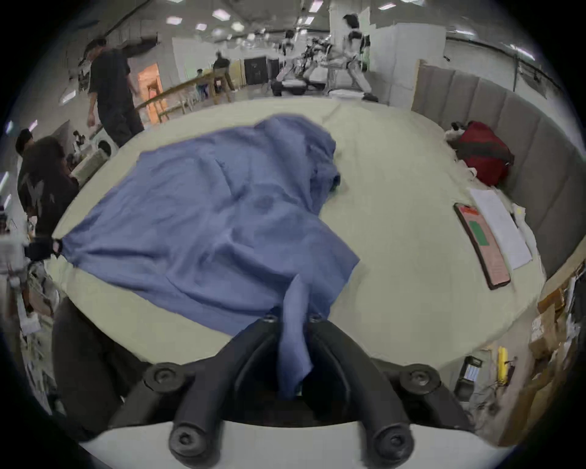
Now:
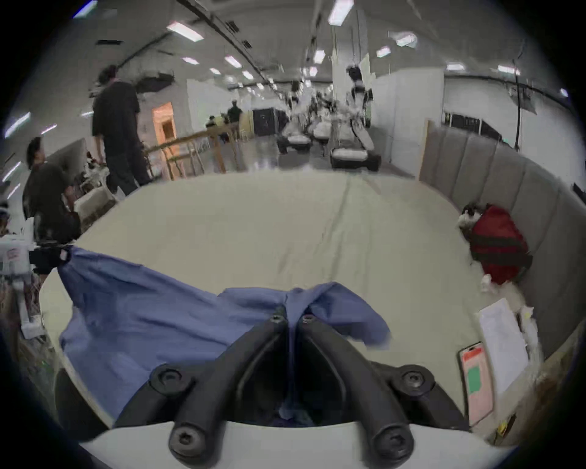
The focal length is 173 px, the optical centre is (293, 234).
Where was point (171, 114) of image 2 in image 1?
[157, 75]
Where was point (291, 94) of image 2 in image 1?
[285, 41]
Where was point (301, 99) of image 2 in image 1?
[296, 46]
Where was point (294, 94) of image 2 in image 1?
[288, 41]
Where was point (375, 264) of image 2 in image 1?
[363, 140]
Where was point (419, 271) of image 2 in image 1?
[404, 150]
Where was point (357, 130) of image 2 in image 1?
[353, 73]
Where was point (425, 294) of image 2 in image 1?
[411, 162]
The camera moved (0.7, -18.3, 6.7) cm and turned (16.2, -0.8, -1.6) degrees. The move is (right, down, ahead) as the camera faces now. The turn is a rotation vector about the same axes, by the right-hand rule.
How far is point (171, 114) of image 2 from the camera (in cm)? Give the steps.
In image 1: (157, 75)
Lens distortion: too large to triangulate
Depth by eye ≈ 450.2 cm
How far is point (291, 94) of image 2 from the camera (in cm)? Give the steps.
In image 1: (285, 41)
Lens distortion: too large to triangulate
Depth by eye ≈ 268.3 cm
